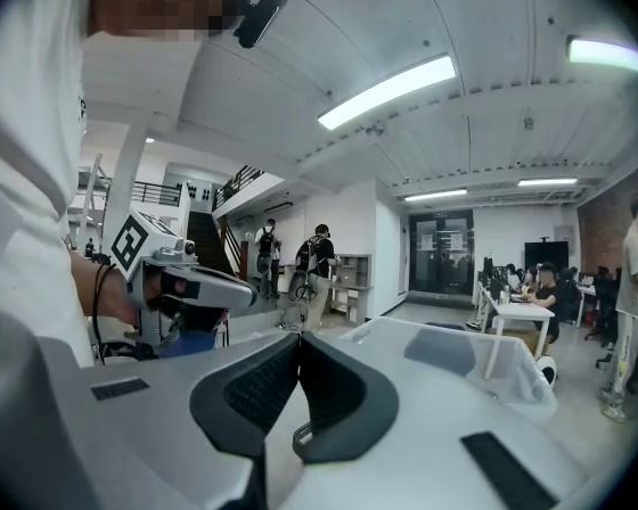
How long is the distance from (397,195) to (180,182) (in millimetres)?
9555

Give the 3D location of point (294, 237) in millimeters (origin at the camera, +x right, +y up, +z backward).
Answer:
(-678, 492, -4701)

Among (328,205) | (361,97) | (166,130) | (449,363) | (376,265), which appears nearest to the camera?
(449,363)

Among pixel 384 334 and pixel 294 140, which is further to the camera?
pixel 294 140

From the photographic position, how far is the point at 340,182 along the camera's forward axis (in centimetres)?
362.2

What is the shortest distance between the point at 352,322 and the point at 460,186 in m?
3.409

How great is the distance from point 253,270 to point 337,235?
3728 millimetres

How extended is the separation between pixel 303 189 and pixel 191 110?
2912 millimetres

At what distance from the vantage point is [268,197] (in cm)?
459.6

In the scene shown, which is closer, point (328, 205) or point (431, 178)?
point (431, 178)

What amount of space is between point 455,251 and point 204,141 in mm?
6113

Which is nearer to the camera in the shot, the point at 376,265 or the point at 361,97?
the point at 361,97

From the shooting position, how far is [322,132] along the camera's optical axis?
6.640ft

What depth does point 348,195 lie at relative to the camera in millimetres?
3609

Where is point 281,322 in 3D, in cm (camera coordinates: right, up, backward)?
(-63.7, -119.5, -285.5)

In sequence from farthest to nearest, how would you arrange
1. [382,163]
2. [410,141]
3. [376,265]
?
1. [376,265]
2. [382,163]
3. [410,141]

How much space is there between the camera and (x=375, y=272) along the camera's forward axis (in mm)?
3156

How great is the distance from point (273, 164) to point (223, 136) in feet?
2.986

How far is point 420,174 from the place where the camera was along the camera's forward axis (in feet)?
9.692

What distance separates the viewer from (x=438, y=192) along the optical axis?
9.002ft

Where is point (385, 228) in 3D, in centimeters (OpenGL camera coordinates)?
(141.5, 55.9, -350.5)

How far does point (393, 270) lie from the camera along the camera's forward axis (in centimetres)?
385.8

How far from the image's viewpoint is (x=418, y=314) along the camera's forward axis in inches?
141.07
